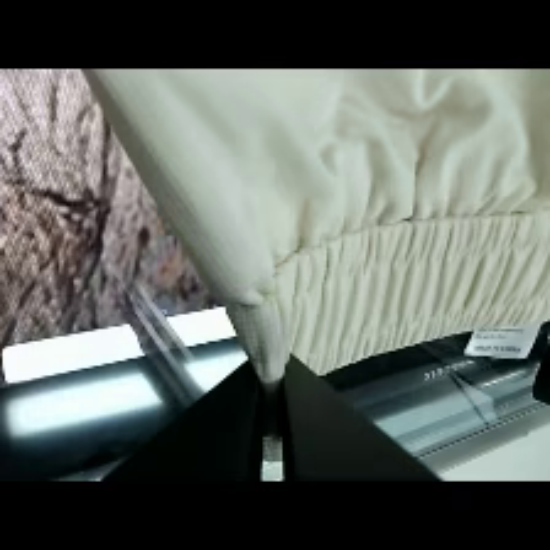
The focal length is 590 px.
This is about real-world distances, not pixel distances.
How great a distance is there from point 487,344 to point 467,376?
21 mm

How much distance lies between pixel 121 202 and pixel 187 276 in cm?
3.8

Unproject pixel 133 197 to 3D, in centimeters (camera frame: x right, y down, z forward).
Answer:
(-3.8, -2.7, 18.5)

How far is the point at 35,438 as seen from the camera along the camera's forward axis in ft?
0.68

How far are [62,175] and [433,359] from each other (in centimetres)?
21.0

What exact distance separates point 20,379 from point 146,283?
0.05 metres

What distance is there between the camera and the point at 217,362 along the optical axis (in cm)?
23.2

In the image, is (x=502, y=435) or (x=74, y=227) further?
(x=502, y=435)

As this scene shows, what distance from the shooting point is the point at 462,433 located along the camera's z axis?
1.138ft

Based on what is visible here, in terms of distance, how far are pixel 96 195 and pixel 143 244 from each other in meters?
0.02

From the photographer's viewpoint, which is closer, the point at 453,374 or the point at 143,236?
the point at 143,236

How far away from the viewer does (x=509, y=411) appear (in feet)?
1.20

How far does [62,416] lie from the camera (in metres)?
0.21

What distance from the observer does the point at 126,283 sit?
0.647ft

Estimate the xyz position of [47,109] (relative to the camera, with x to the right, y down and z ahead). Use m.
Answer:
(-0.057, -0.048, 0.162)

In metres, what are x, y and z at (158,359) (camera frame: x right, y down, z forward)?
(-0.036, 0.028, 0.218)

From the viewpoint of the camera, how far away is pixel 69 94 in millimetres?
164

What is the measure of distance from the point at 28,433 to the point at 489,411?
26.5 cm

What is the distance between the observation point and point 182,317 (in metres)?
0.21

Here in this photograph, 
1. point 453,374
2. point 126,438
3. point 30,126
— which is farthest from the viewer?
point 453,374

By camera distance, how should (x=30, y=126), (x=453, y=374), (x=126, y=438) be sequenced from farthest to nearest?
1. (x=453, y=374)
2. (x=126, y=438)
3. (x=30, y=126)

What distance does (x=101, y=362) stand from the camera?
207 millimetres

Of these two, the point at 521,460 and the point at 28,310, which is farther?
the point at 521,460
